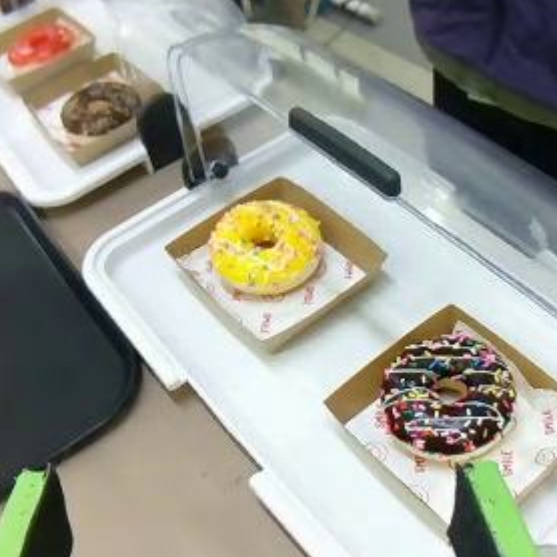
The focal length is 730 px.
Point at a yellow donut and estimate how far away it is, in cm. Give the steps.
Location: (267, 243)
Edges: (209, 248), (321, 248)
Size in the image = 321 - 209 = 112 px
Physical size ~ 9.3 cm
Distance from the camera = focal length * physical size / size in the image = 730 * 9.3 / 112 = 60.6 cm
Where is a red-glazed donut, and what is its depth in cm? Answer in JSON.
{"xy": [45, 43], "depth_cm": 89.6}
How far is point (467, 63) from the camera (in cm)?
76.1
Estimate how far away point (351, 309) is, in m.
0.58
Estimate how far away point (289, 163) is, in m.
0.71
